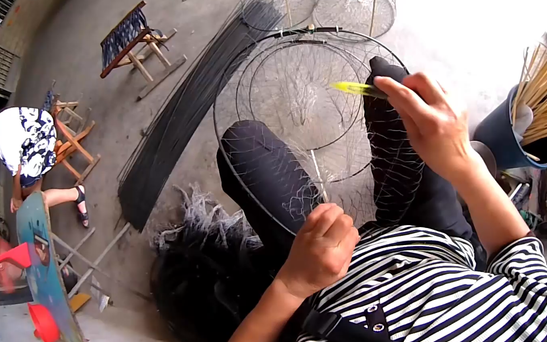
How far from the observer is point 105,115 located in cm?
112.9

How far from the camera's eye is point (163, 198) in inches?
36.79

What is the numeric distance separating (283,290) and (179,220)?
72.8 cm

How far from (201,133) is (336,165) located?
1.744 feet

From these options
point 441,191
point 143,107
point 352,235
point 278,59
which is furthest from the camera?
point 143,107

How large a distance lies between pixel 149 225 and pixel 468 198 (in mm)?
1061

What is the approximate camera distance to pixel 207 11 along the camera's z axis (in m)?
1.011

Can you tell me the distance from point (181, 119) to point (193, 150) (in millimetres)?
136

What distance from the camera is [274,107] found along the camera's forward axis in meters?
0.829

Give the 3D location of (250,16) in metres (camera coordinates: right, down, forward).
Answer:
(-0.115, -0.644, 0.895)

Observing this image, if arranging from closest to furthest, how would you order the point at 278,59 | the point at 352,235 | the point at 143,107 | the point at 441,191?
1. the point at 352,235
2. the point at 441,191
3. the point at 278,59
4. the point at 143,107

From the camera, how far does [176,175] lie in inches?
36.61

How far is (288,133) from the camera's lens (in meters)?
0.793

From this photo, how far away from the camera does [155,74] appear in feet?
3.303

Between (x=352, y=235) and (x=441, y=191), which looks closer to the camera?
(x=352, y=235)

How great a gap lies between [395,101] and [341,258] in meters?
0.192

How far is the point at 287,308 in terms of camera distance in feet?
1.013

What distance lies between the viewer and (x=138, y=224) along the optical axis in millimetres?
976

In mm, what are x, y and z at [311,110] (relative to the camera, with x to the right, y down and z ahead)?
(124, -198, 793)

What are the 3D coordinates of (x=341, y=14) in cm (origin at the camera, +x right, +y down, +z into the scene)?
(25.5, -60.9, 80.3)

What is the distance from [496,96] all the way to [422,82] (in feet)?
2.700

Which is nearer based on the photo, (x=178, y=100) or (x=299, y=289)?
(x=299, y=289)

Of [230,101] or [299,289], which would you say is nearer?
[299,289]
